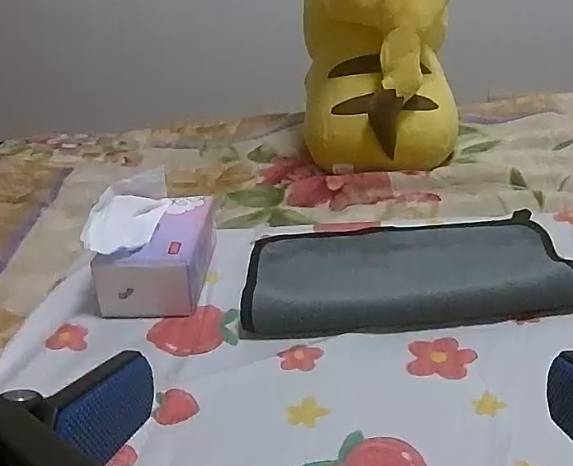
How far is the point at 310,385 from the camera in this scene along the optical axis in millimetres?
438

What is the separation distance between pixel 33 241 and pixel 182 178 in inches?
11.47

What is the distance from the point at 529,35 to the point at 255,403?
1760 millimetres

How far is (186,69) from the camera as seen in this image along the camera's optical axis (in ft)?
6.092

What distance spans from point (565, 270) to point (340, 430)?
0.254 m

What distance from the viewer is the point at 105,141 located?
112.2 cm

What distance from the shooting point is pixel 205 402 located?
42.7 cm

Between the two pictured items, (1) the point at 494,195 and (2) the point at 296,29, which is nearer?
(1) the point at 494,195

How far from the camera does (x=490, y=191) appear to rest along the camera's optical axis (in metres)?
0.790

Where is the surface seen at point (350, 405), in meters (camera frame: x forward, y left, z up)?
(0.415, -0.043, -0.120)

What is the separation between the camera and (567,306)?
1.626 feet

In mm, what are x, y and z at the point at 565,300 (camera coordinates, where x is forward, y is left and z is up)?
(486, -237, -60)

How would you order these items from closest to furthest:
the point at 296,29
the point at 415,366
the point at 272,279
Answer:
the point at 415,366 < the point at 272,279 < the point at 296,29

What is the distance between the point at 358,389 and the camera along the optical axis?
42.8 centimetres

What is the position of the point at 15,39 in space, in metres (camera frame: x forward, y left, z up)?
(1.808, 0.905, 0.621)

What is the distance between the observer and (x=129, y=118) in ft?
6.306

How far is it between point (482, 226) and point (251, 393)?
0.350 meters

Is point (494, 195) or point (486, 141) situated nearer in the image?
point (494, 195)

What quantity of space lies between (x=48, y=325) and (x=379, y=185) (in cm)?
48.5

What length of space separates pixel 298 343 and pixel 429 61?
58.2 cm

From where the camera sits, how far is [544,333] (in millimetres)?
468

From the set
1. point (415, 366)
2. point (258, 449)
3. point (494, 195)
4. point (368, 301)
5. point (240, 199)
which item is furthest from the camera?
point (240, 199)

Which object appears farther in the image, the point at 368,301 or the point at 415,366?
the point at 368,301
